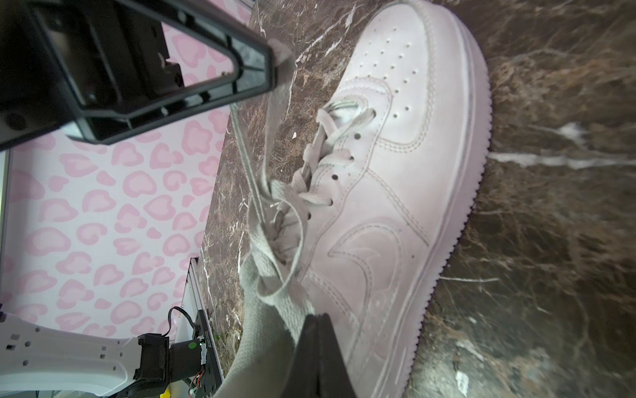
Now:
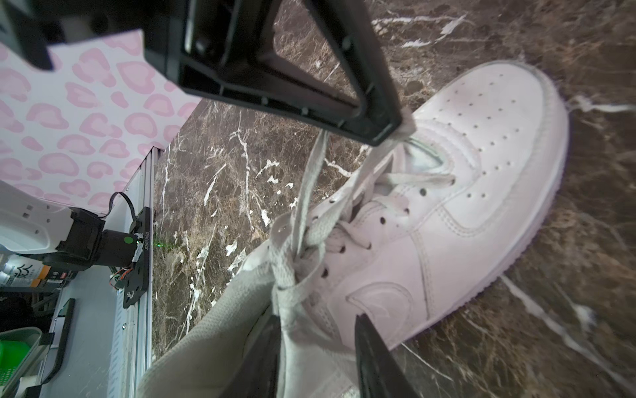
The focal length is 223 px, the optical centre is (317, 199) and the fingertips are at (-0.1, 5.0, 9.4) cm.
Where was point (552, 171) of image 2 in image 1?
[460, 53]
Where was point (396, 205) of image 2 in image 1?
[339, 158]
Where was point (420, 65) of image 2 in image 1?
[342, 57]
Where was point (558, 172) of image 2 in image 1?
[469, 48]
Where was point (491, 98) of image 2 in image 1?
[378, 39]
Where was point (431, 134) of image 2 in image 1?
[344, 92]
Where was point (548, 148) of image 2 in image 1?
[441, 42]
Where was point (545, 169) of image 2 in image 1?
[451, 56]
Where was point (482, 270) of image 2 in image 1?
[451, 165]
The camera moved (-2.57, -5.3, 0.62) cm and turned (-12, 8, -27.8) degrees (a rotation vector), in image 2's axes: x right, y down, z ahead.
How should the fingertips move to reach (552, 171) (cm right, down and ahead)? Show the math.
Match in image 1: (460, 53)
Lens distortion: small, but non-square pixels can throw off triangulation
Depth ≈ 11.6 cm
Right of the camera = (x − centre x) × depth ÷ focal length = (552 − 317) × 11.6 ÷ 223 = 12.2 cm
Down from the camera = (y − centre y) × depth ÷ focal length = (171 − 199) × 11.6 ÷ 223 = -1.5 cm
From the fingertips = (right, down, depth) − fingertips = (12.2, -1.5, 11.6) − (-0.1, 5.0, 9.4) = (12.3, -6.5, 2.2) cm
If I closed now, would that point be between the fingertips? no
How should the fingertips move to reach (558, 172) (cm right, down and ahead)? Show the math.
Match in image 1: (469, 48)
Lens distortion: small, but non-square pixels can throw off triangulation
Depth ≈ 12.0 cm
Right of the camera = (x − centre x) × depth ÷ focal length = (558 − 317) × 12.0 ÷ 223 = 13.0 cm
Down from the camera = (y − centre y) × depth ÷ focal length = (172 − 199) × 12.0 ÷ 223 = -1.5 cm
From the fingertips = (right, down, depth) − fingertips = (13.0, -1.5, 12.0) − (-0.1, 5.0, 9.4) = (13.1, -6.5, 2.6) cm
If I closed now, would that point be between the fingertips? no
